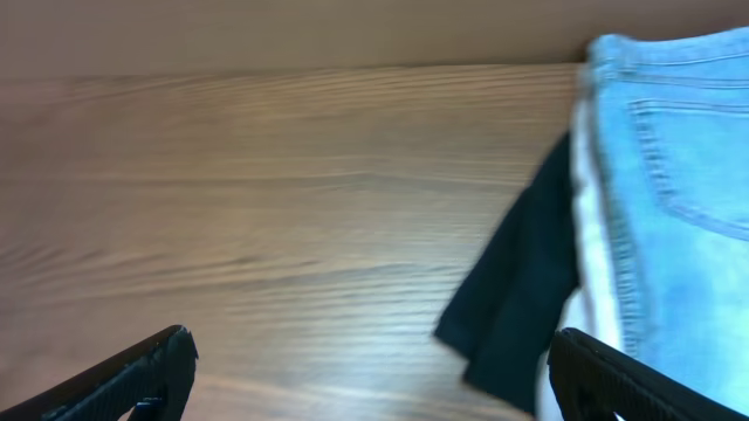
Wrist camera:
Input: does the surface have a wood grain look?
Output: yes, it does
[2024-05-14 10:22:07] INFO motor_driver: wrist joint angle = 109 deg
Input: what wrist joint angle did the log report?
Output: the log reported a wrist joint angle of 109 degrees.
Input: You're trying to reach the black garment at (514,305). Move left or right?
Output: right
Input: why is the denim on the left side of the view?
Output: it's actually on the right side of the view, not the left.
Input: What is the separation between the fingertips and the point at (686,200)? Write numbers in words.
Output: thirty-three centimetres
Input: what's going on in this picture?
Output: a gripper's two dark fingers are over a brown wood-grain surface, with some light blue denim, white fabric and black fabric lying on the right.
